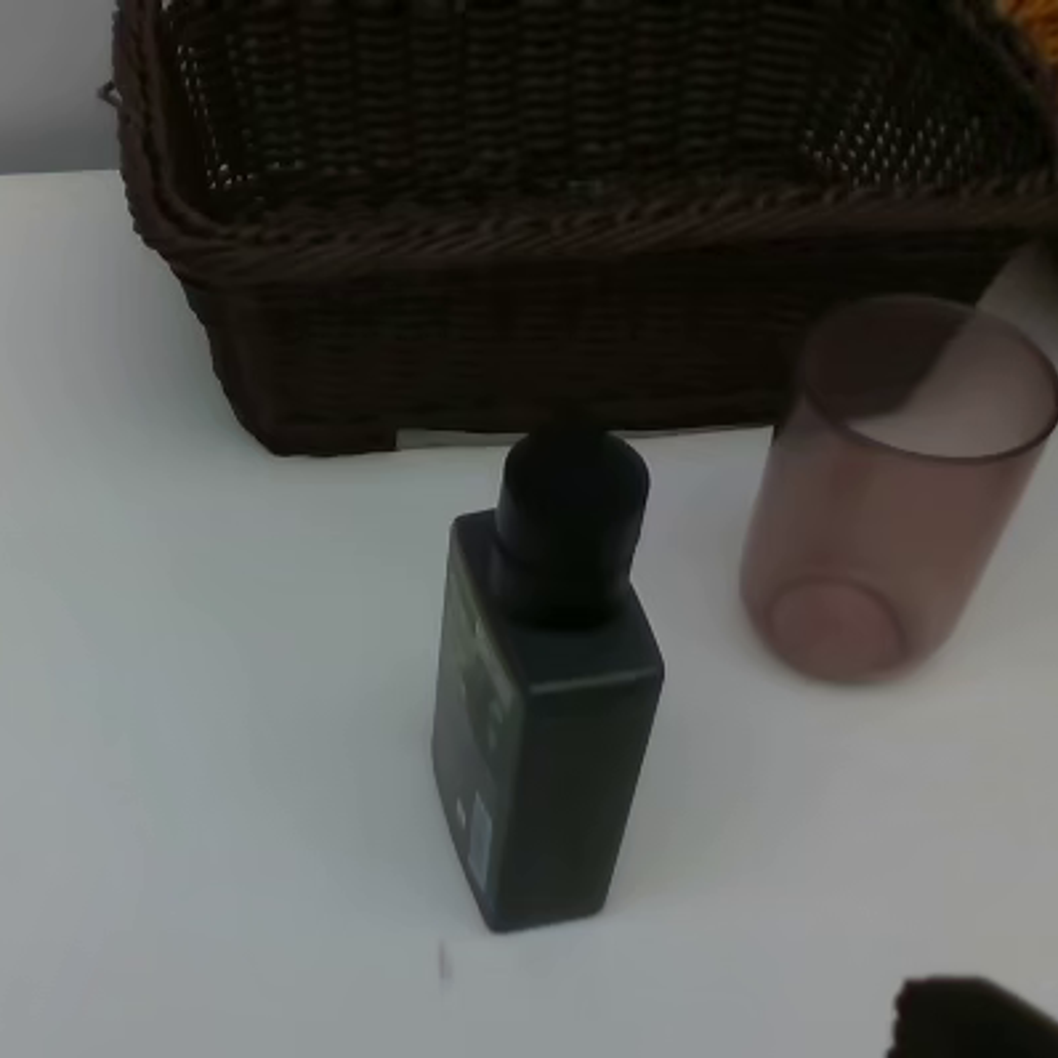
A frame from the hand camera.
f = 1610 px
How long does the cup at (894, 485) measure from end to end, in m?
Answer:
0.112 m.
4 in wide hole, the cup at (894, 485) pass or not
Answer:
Yes.
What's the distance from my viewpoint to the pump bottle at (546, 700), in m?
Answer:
0.356 m.
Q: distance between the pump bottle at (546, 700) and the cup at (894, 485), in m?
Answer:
0.129 m.
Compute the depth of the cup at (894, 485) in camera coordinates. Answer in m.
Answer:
0.420 m.
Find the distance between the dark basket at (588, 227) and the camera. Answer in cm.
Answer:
46.5 cm.
